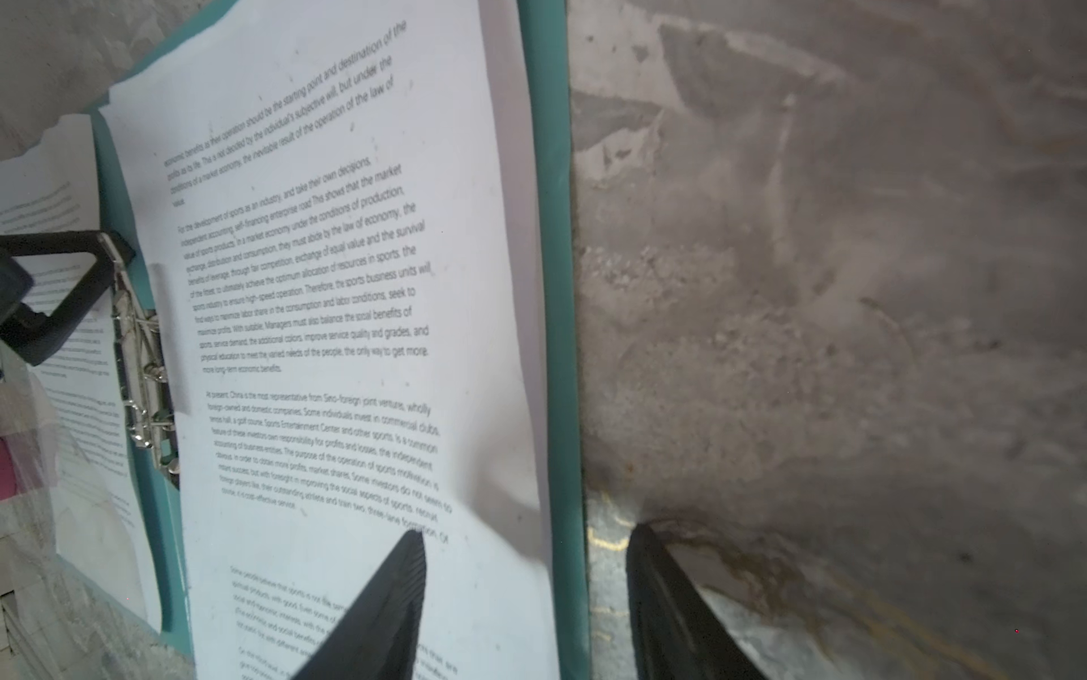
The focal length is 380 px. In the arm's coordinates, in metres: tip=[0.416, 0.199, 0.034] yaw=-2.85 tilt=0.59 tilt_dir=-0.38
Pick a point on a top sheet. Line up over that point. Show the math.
Top sheet: pixel (352, 148)
Spot straight below the gripper: (538, 518)
Gap right in the image ≈ -0.063 m
Gap up in the image ≈ 0.101 m
Image right, in the arm's axes = (cos(yaw), sin(yaw)) = (cos(-2.85), sin(-2.85)) = (-0.958, -0.287)
Image up, in the arm's axes = (-sin(yaw), cos(yaw)) = (0.287, -0.958)
Move = gap right × image right + gap up × image up = -0.063 × (-0.958, -0.287) + 0.101 × (0.287, -0.958) = (0.089, -0.079) m
New position = tip + move = (0.416, 0.199) + (0.089, -0.079) = (0.505, 0.120) m
Distance to move = √(0.089² + (-0.079)²) = 0.119 m
Already lined up (within 0.02 m)? 0.119 ≥ 0.02, so no
